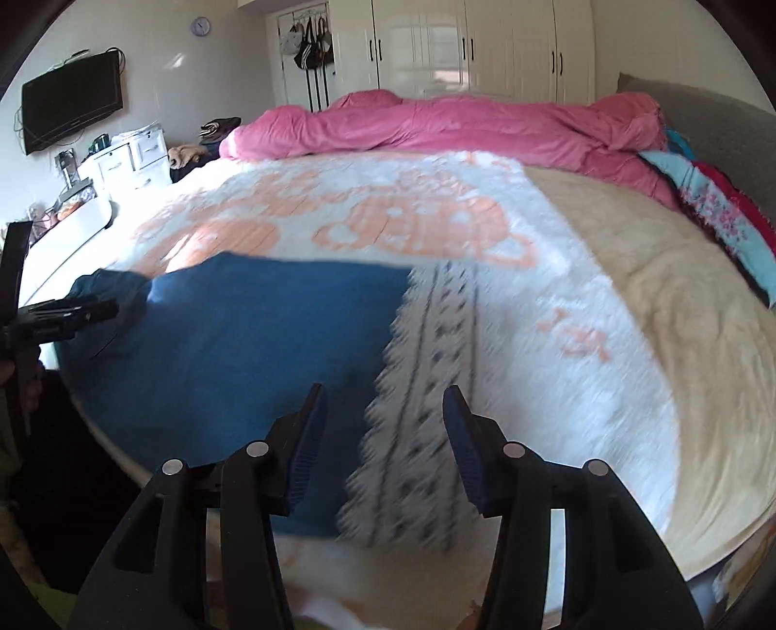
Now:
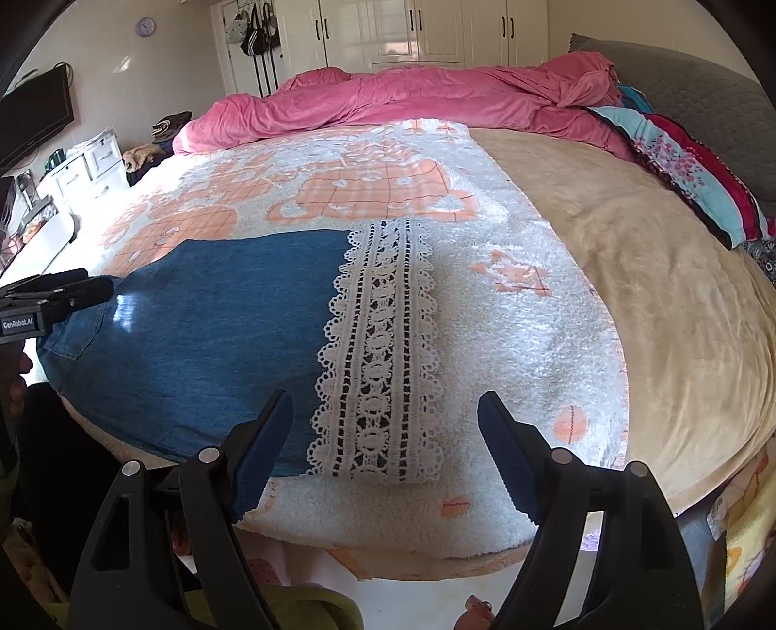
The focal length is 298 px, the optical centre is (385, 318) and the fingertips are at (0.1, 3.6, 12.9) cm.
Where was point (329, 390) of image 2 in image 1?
[374, 449]
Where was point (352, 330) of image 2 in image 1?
[409, 385]
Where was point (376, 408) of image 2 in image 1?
[429, 478]
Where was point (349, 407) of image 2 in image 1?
[396, 471]
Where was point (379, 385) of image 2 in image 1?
[436, 453]
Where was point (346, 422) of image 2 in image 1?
[389, 487]
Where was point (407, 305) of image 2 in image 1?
[473, 363]
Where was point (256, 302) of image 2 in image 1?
[299, 337]
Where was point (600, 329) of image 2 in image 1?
[658, 404]
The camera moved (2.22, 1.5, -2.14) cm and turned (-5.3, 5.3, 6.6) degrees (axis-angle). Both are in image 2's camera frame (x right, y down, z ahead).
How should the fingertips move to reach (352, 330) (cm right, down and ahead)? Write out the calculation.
Match in image 1: (409, 385)
Lens distortion: small
With the camera's turn undone = (409, 385) rotated by (5.3, -5.3, -6.6) degrees = (387, 355)
Disparity in x = 387 − 352 = 35 px
Pixels from centre = 387 − 385 = 2 px
Depth = (focal length × move right − pixels from centre × move ahead) / disparity = (298 × 2.22 − 2 × (-2.14)) / 35 = (661.56 − (-4.28)) / 35 = 665.84 / 35 = 19.0 cm
Right of the camera = (x − centre x) × depth / focal length = (352 − 385) × 19.0 / 298 = -2.1 cm
Down from the camera = (y − centre y) × depth / focal length = (330 − 318) × 19.0 / 298 = 0.8 cm
From the fingertips = (right, down, depth) − fingertips = (-2.1, 0.8, 19.0) − (0.1, 3.6, 12.9) = (-2.2, -2.8, 6.1) cm
Would the fingertips close on that exact spot? no
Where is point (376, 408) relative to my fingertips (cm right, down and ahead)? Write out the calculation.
Match in image 1: (429, 478)
Lens distortion: too large to triangulate
Estimated depth ≈ 14.5 cm
Right of the camera ≈ -0.5 cm
Down from the camera ≈ 4.6 cm
From the fingertips = (right, down, depth) − fingertips = (-0.5, 4.6, 14.5) − (0.1, 3.6, 12.9) = (-0.6, 1.0, 1.6) cm
Would the fingertips close on that exact spot? maybe
